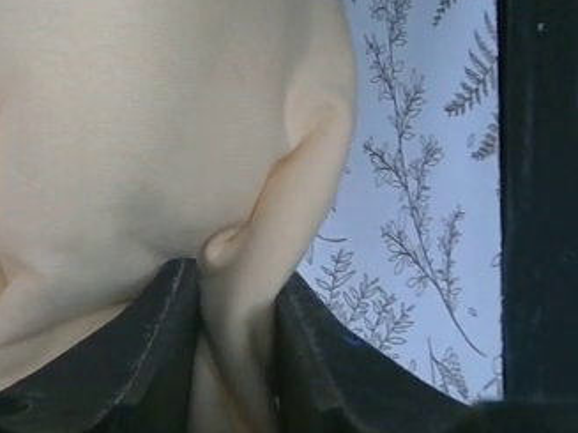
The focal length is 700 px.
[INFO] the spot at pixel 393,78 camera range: 217 mm
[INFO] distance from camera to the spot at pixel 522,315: 257 mm
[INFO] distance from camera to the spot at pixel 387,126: 216 mm
